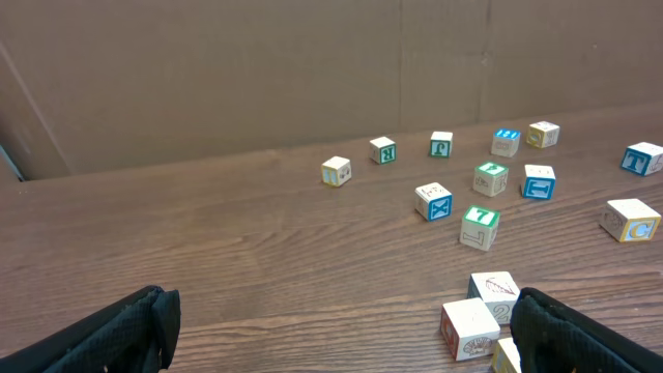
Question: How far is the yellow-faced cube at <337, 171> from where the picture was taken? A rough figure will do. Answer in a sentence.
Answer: I'd estimate 46 centimetres.

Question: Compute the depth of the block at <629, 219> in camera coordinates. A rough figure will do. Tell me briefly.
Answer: About 31 centimetres from the camera.

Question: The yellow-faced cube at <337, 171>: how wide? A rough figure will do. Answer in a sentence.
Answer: It's about 4 centimetres across.

